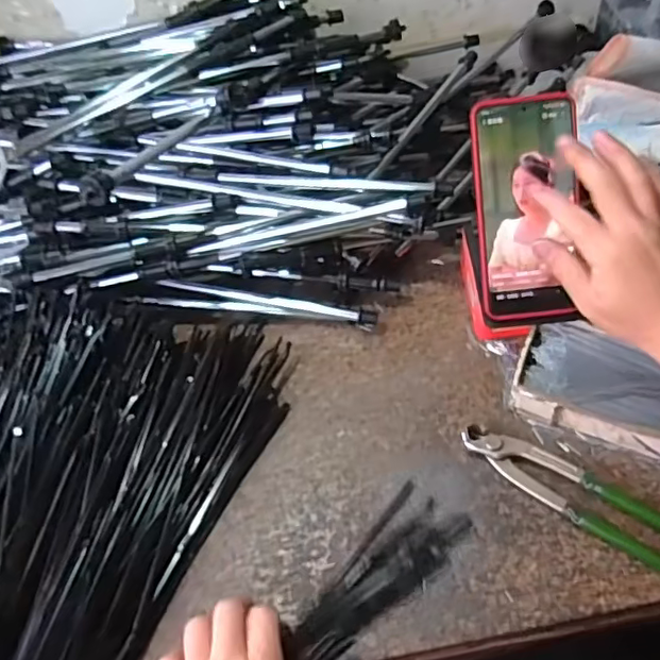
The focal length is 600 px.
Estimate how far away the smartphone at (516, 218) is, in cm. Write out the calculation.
Opposite edges: (524, 95), (537, 324)
Real size across the line of sight: about 17.5 cm
Apparent size = sqrt((537 - 524)^2 + (324 - 95)^2) = 229 px
Distance = focal length * real size / apparent size = 600 * 17.5 / 229 = 45.9 cm
